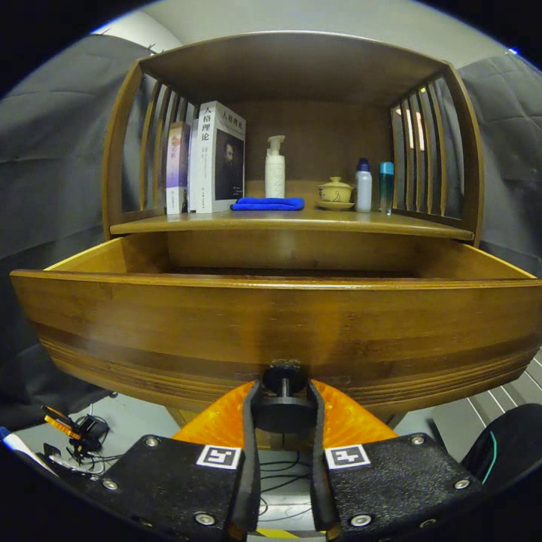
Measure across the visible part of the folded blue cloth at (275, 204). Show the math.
Physical size ~ 14.4 cm
Opposite edges: (232, 204), (304, 204)
Apparent size = 304 - 232 = 72 px
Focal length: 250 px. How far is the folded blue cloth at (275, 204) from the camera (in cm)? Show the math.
Distance = focal length * physical size / apparent size = 250 * 14.4 / 72 = 50.0 cm
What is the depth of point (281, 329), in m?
0.13
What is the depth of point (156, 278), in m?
0.13
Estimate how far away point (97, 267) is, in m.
0.24
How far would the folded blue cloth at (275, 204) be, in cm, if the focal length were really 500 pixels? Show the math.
Distance = focal length * physical size / apparent size = 500 * 14.4 / 72 = 100.0 cm
